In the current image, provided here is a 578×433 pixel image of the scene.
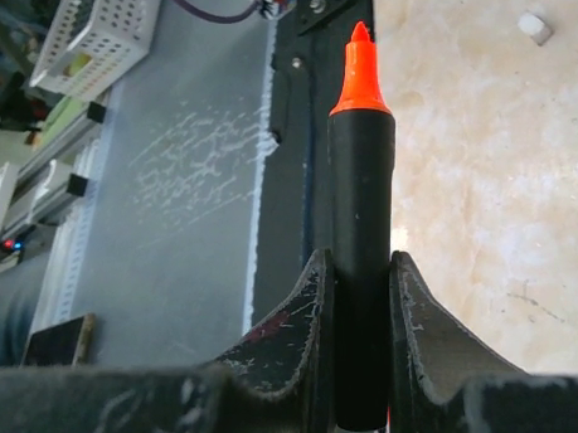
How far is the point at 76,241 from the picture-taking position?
0.76 meters

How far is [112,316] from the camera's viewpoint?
0.60 metres

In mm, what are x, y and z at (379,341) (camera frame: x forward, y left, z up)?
(86, -15, -20)

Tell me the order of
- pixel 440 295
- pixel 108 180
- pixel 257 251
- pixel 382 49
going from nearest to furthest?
1. pixel 440 295
2. pixel 382 49
3. pixel 257 251
4. pixel 108 180

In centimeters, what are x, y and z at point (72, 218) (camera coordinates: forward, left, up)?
(80.0, 28.8, -0.1)

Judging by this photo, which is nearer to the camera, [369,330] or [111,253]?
[369,330]

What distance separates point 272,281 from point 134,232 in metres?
0.27

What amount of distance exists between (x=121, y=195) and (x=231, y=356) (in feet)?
2.08

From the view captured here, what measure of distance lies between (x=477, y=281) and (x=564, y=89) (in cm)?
11.2

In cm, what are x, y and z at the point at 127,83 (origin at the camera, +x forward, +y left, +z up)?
(81.4, 22.5, 19.0)

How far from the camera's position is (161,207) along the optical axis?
592 mm

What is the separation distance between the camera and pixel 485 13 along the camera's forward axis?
32.8 centimetres

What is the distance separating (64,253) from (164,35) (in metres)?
0.32

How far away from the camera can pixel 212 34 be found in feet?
2.10

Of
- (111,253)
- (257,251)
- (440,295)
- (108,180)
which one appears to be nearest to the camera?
(440,295)

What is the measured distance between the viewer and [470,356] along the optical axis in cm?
7.7

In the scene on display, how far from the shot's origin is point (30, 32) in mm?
3099

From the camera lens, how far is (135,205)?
25.34 inches

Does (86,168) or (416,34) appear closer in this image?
(416,34)

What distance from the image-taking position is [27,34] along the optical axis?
10.293ft

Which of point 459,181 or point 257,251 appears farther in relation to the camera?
point 257,251

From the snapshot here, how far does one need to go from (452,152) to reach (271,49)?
26.3 centimetres

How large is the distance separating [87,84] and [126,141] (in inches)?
6.91
